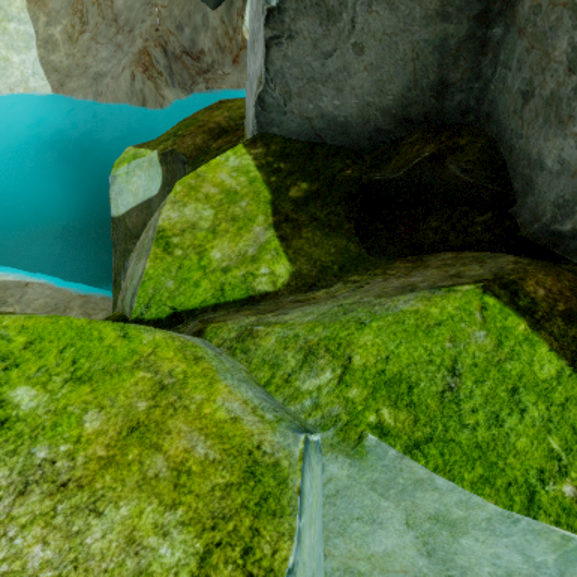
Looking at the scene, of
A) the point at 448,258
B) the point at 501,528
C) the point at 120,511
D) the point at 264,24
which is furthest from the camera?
the point at 264,24

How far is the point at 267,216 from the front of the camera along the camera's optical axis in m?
5.40

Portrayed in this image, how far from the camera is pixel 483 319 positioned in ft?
9.11

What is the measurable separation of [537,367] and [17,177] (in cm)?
2533

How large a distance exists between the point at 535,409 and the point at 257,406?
55.6 inches

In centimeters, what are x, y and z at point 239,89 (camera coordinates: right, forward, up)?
(-245, 2345, 970)

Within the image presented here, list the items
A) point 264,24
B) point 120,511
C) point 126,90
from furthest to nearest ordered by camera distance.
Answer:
point 126,90 > point 264,24 > point 120,511

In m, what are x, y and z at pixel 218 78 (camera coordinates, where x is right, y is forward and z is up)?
(-3.47, 23.40, 10.20)

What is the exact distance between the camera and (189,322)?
14.4 feet

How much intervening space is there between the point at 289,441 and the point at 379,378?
71 centimetres

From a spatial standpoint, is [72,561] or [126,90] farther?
[126,90]

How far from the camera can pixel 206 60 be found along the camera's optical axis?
76.5 ft

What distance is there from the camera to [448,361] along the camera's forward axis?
2.57m

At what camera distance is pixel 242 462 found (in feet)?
5.63

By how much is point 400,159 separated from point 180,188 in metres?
2.57

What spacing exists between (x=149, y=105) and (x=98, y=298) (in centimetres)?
1198

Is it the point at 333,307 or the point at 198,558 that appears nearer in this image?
the point at 198,558

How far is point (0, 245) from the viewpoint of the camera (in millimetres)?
22137

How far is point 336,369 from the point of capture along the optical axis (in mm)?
2588

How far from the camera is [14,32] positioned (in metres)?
23.6

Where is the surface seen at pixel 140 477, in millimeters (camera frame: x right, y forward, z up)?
(-512, 1617, -650)

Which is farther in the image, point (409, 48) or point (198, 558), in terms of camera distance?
point (409, 48)

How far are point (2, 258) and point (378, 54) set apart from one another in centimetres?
2199
